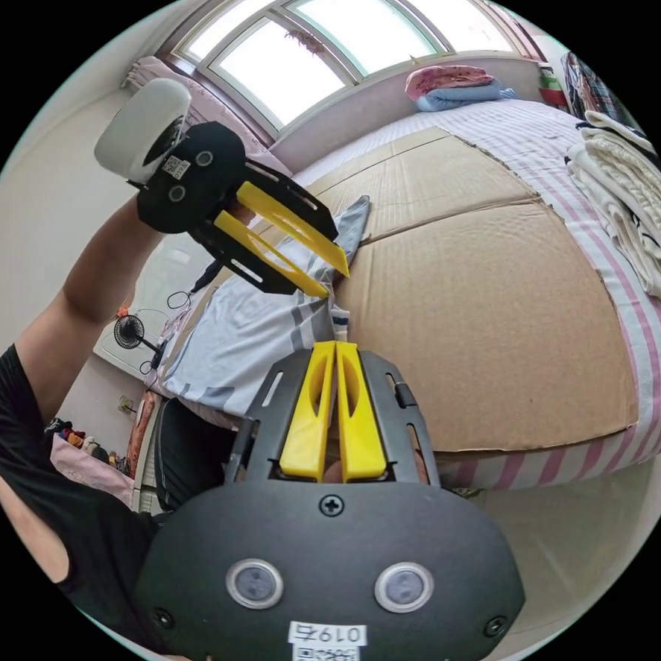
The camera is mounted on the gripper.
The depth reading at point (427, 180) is 47.3 centimetres.
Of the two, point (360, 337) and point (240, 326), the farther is point (240, 326).
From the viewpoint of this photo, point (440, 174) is 45.9 centimetres away.
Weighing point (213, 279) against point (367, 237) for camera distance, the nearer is point (367, 237).
